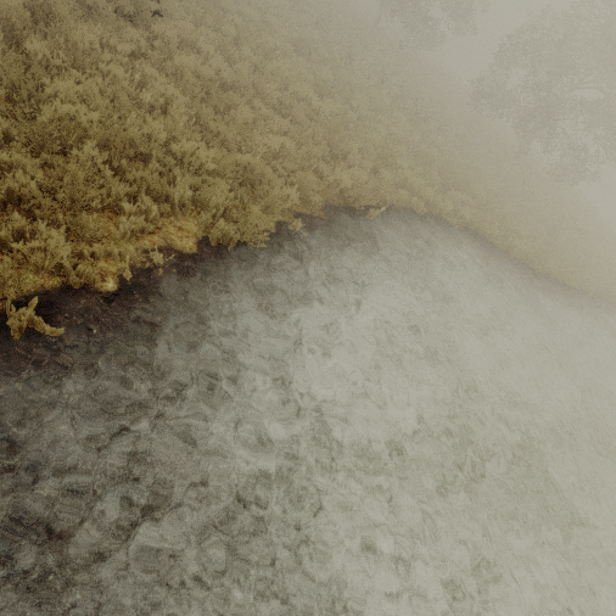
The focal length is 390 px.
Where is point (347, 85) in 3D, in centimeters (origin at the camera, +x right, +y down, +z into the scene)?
(148, -786, 1431)

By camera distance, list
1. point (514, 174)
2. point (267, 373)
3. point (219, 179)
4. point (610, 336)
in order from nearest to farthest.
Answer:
point (267, 373) → point (219, 179) → point (610, 336) → point (514, 174)

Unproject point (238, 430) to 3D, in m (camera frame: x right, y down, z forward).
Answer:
(-0.80, 1.44, 4.55)

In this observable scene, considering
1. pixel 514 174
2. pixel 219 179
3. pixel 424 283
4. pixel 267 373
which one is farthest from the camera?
pixel 514 174

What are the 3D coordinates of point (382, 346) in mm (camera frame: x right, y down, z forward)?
(1368, 703, 6879)

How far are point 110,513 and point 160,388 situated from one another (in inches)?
51.4

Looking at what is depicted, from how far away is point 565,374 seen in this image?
9831 mm

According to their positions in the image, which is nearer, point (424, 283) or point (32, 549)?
point (32, 549)

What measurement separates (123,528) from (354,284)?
547cm

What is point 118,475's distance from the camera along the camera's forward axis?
3697mm

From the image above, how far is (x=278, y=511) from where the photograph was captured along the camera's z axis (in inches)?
164

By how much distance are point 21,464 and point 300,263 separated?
4874 mm

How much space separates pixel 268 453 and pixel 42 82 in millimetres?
6466

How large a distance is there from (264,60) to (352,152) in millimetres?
3987

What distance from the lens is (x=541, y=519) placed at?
5945 millimetres

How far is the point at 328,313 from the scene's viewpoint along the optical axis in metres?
6.71

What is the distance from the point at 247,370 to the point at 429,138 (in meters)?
14.8

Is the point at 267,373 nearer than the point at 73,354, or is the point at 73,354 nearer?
the point at 73,354

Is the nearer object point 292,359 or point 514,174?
point 292,359

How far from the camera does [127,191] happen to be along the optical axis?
5.80 m

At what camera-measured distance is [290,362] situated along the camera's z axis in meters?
5.59

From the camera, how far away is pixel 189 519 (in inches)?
146

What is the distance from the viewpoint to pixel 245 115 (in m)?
8.82
